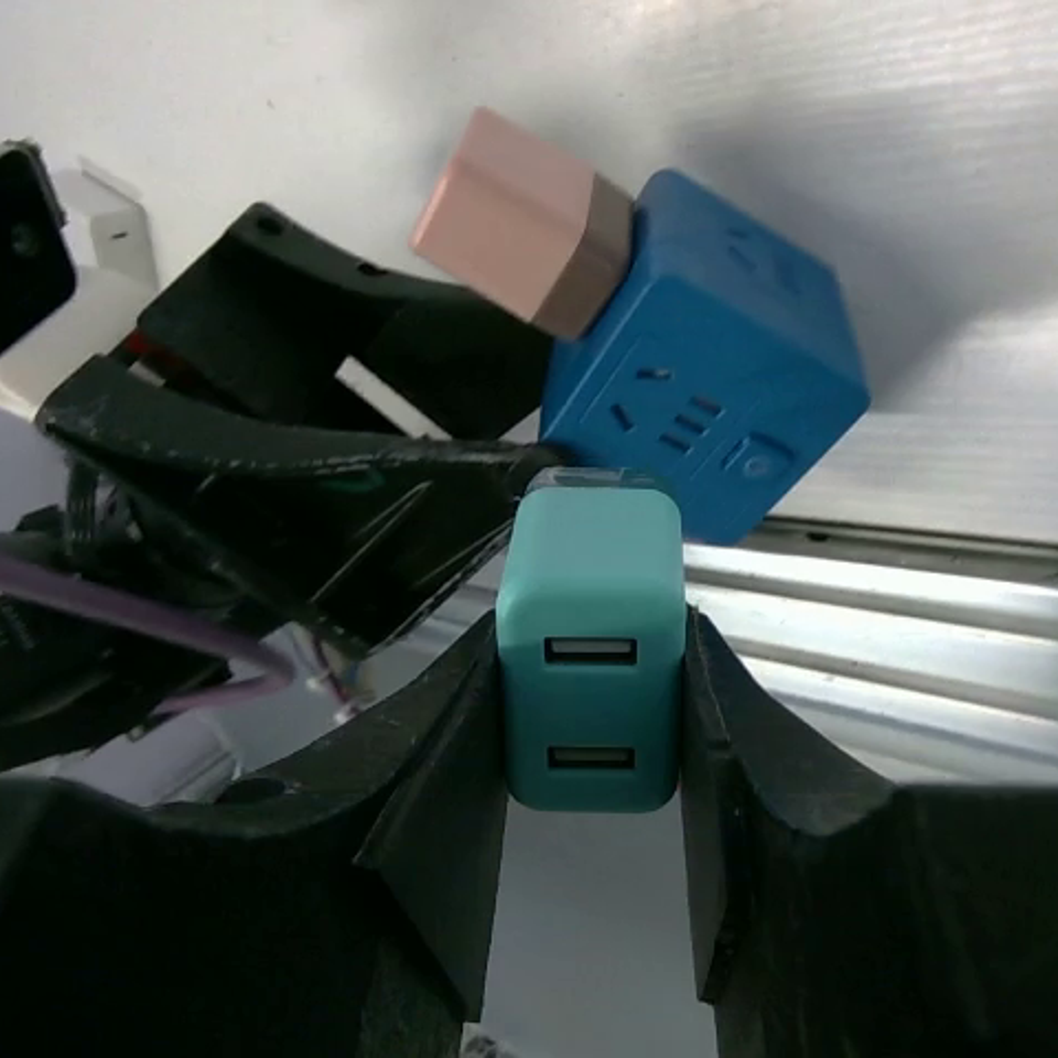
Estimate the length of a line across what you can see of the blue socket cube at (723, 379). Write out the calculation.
Actual size ≈ 5.9 cm
Opposite edges: (606, 305), (830, 446)
Size in pixels = √((830 - 606)² + (446 - 305)²) = 265 px
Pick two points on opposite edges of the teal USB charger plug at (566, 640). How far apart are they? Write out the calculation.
Actual size ≈ 2.5 cm
Opposite edges: (499, 640), (684, 640)
Size in pixels = 684 - 499 = 185 px
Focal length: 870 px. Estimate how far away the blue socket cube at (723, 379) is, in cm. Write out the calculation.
Depth = focal length × actual size / size in pixels = 870 × 5.9 / 265 = 19.4 cm
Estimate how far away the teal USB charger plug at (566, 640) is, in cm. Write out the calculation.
Depth = focal length × actual size / size in pixels = 870 × 2.5 / 185 = 11.8 cm
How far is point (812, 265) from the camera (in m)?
0.22
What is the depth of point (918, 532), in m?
0.26
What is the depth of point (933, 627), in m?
0.27
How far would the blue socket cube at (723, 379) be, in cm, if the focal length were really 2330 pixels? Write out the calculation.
Depth = focal length × actual size / size in pixels = 2330 × 5.9 / 265 = 51.9 cm
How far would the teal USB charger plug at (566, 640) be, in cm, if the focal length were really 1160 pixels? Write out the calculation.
Depth = focal length × actual size / size in pixels = 1160 × 2.5 / 185 = 15.7 cm
